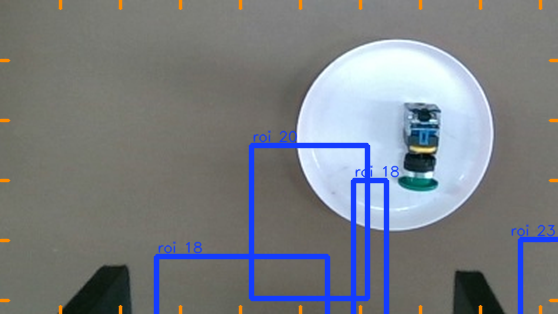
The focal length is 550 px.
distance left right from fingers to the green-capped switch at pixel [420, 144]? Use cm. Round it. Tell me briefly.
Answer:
9 centimetres to the right to line up with the green-capped switch at pixel [420, 144].
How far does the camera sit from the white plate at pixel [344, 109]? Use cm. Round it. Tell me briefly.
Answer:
The camera is 53 centimetres from the white plate at pixel [344, 109].
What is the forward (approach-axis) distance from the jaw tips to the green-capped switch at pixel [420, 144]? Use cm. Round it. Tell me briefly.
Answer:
34 centimetres more.
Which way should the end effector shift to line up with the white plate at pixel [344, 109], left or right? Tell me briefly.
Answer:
right
